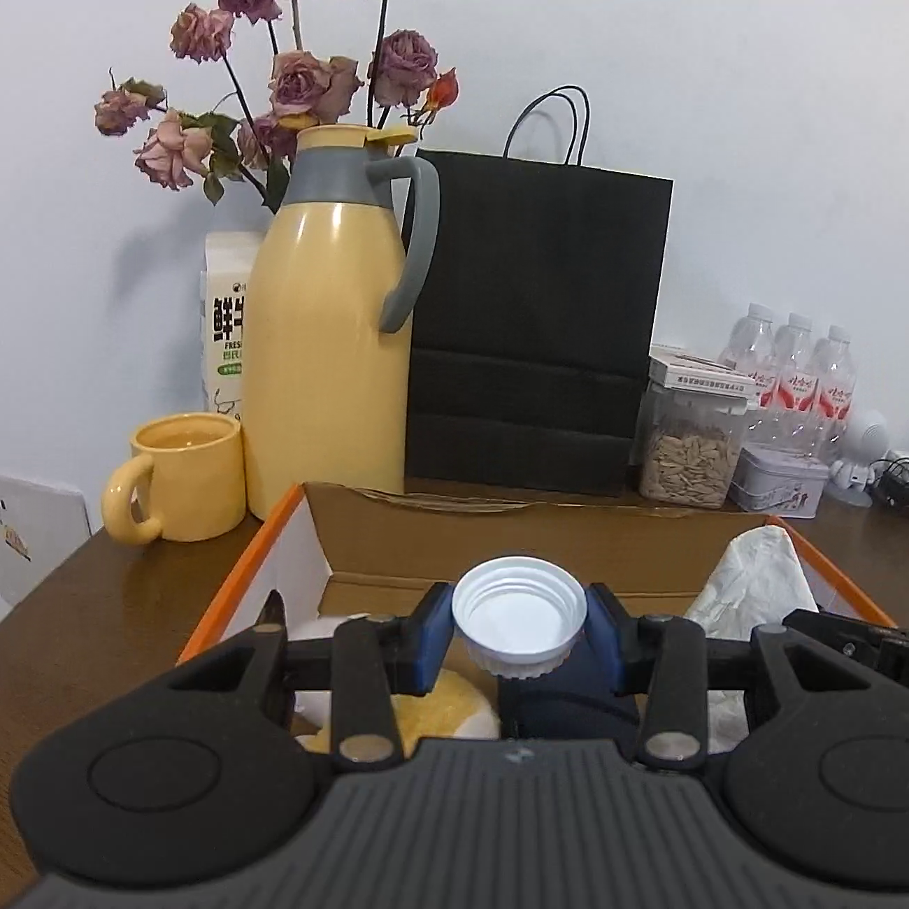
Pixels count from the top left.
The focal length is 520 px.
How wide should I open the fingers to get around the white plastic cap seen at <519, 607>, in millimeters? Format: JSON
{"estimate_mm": 34}

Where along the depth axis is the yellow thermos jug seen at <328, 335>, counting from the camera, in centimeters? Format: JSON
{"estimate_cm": 34.0}

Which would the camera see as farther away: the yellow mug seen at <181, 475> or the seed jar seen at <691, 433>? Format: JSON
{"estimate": "seed jar"}

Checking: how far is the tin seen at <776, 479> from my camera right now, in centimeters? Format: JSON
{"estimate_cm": 52.4}

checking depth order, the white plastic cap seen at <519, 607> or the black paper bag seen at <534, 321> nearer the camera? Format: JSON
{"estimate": "white plastic cap"}

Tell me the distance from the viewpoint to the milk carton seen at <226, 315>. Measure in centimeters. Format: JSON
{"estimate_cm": 40.2}

